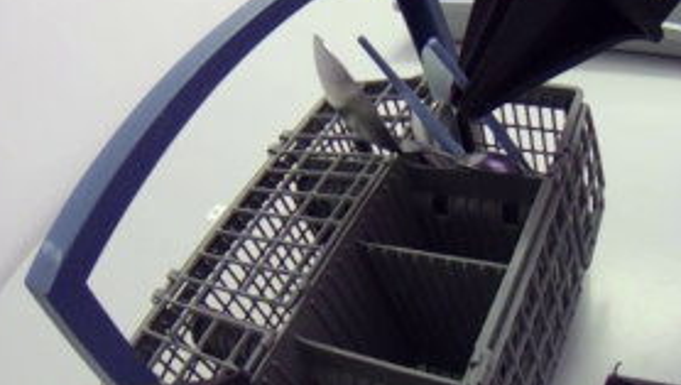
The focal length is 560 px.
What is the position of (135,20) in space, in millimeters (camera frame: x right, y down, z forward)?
(-285, -237, 705)

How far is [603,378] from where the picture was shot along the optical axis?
0.830 feet

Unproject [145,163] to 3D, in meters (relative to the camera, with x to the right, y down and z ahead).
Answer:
(-0.051, -0.008, 0.139)

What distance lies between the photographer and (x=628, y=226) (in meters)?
0.319

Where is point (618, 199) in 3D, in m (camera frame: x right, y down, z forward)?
(0.184, 0.002, 0.337)

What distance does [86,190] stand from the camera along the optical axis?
13.2 centimetres

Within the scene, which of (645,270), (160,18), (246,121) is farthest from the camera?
(160,18)

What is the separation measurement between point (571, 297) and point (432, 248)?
2.99 inches

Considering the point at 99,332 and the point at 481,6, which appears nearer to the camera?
the point at 99,332

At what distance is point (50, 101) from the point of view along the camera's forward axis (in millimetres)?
624

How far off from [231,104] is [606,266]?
0.486 m

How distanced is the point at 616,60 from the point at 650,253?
9.36 inches

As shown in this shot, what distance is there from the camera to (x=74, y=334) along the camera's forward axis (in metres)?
0.123

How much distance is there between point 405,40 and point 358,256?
44.7 cm

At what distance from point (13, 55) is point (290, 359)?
1.909 feet

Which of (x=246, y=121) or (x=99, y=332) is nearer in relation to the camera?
(x=99, y=332)

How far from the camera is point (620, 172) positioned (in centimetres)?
35.6

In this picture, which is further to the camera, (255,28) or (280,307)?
(280,307)

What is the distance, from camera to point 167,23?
74.4 cm

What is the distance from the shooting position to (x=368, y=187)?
9.43 inches

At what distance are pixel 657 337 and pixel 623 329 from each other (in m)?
0.020

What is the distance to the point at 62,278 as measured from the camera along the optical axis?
12.0 cm

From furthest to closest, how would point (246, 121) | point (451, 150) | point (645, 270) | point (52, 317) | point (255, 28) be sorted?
point (246, 121), point (645, 270), point (451, 150), point (255, 28), point (52, 317)
